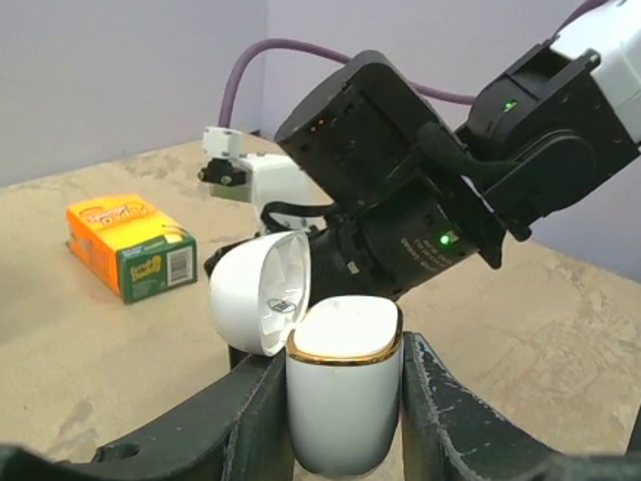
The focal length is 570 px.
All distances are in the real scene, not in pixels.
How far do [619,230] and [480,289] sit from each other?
237 mm

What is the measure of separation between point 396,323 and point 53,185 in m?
0.689

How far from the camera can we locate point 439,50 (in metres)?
0.772

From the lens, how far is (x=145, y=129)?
0.835 m

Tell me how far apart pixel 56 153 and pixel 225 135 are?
466 mm

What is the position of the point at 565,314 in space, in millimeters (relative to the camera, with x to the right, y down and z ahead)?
(259, 78, 578)

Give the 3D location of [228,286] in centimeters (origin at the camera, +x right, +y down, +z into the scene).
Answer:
(-1.7, 0.9, 11.1)

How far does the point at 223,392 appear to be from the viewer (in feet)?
0.337

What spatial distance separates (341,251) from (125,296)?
0.275 m

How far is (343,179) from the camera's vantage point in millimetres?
280

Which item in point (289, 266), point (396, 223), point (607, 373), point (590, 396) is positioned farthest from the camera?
point (607, 373)

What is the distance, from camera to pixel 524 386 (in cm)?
47.0

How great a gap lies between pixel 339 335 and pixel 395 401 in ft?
0.056

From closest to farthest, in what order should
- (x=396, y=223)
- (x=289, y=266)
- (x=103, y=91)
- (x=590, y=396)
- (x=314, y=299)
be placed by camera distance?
(x=289, y=266), (x=396, y=223), (x=314, y=299), (x=590, y=396), (x=103, y=91)

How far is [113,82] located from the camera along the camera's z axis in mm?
769

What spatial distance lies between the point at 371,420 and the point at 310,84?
874 mm

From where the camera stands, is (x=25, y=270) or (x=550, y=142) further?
(x=25, y=270)

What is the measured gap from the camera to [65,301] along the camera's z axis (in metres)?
0.519

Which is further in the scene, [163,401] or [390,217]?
[163,401]

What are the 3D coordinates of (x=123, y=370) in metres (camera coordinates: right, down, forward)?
(-0.148, 0.099, 0.449)

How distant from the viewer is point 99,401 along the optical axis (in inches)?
16.46

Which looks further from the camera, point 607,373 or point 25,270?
point 25,270

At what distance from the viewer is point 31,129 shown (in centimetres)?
70.8
